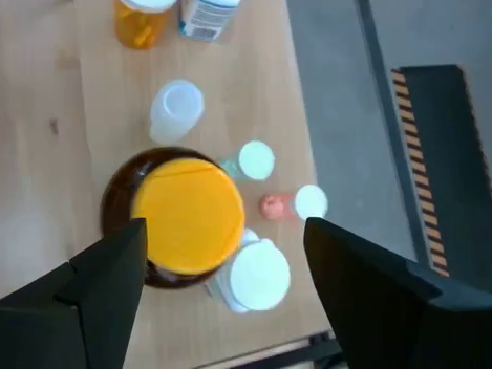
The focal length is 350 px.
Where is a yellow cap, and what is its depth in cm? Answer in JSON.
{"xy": [187, 201], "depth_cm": 14.0}
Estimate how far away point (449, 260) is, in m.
1.53
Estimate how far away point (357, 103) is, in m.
1.51
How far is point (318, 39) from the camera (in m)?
1.50
